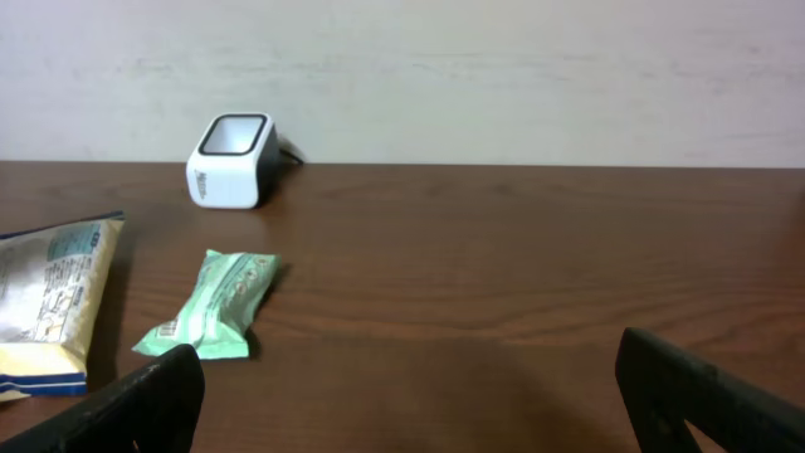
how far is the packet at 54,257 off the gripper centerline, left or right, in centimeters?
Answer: Left by 29.7 centimeters.
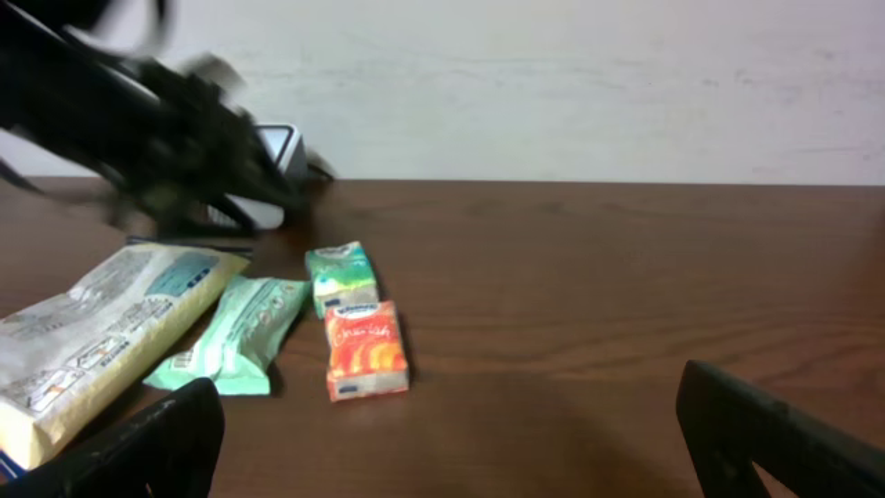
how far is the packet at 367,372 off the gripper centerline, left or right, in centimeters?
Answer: Left by 4.7 centimeters.
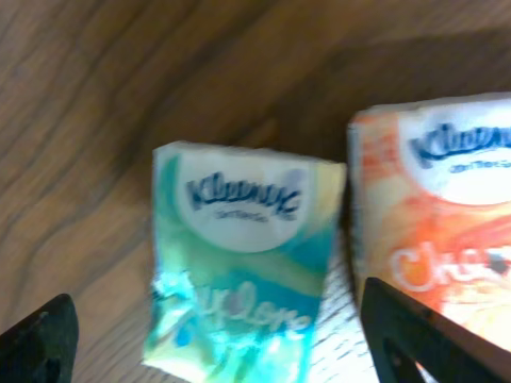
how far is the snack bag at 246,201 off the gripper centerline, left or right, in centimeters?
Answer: Right by 1.0 centimeters.
